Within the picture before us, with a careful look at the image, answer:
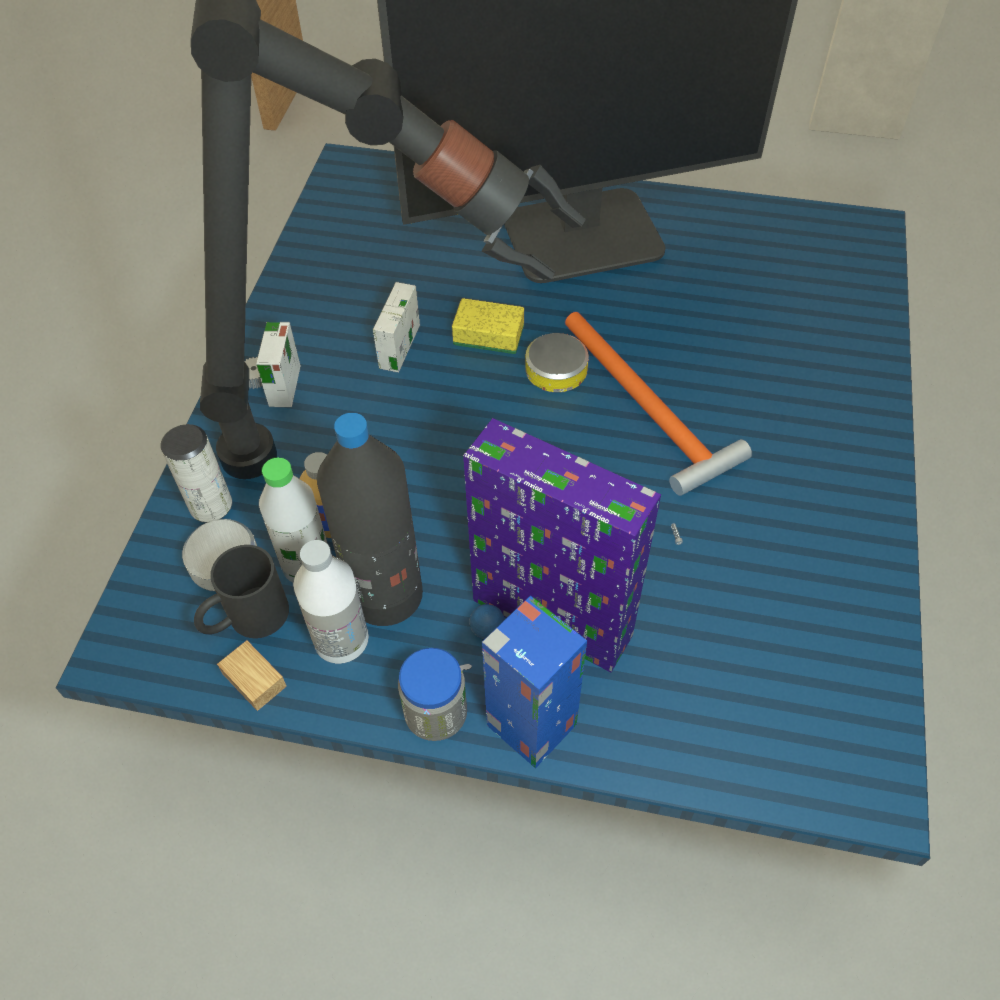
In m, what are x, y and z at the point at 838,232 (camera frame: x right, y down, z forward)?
(0.520, -0.411, 1.553)

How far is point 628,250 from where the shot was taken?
152.0 cm

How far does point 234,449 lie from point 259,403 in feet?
0.402

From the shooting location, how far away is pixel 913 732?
108.6 centimetres

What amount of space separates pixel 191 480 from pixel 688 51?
0.851m

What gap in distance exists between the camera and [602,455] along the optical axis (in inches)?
51.52

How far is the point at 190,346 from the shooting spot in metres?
2.622

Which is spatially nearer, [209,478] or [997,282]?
[209,478]

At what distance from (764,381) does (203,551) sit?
0.767 meters

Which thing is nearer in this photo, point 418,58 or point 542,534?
point 542,534

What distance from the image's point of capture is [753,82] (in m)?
1.406

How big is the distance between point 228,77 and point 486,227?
11.45 inches

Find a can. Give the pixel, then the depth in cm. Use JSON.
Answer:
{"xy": [196, 472], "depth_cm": 117.2}

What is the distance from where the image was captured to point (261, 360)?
1297 millimetres

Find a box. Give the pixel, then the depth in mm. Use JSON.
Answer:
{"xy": [557, 536], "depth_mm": 975}

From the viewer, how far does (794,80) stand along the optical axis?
327.5 cm

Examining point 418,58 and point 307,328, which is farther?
point 307,328

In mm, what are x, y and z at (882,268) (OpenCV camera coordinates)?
(570, -345, 1505)

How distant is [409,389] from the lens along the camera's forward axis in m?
1.379
